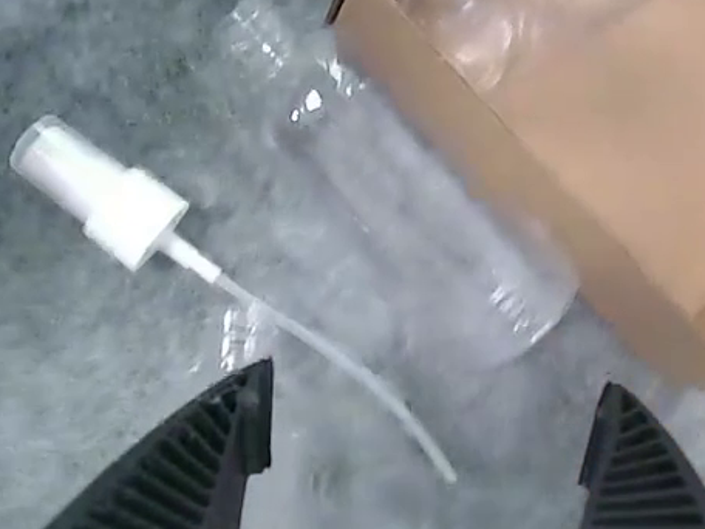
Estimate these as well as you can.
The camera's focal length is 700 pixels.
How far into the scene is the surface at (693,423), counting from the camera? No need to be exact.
9 inches

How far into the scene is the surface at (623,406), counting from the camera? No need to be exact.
5 inches

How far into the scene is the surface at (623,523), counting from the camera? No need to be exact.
4 inches

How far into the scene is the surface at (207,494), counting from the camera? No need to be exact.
4 inches

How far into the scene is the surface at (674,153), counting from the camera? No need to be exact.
9 inches

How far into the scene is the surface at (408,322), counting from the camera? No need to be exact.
8 inches

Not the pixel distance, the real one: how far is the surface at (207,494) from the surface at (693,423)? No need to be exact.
7 inches

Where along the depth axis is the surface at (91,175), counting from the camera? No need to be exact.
7 inches

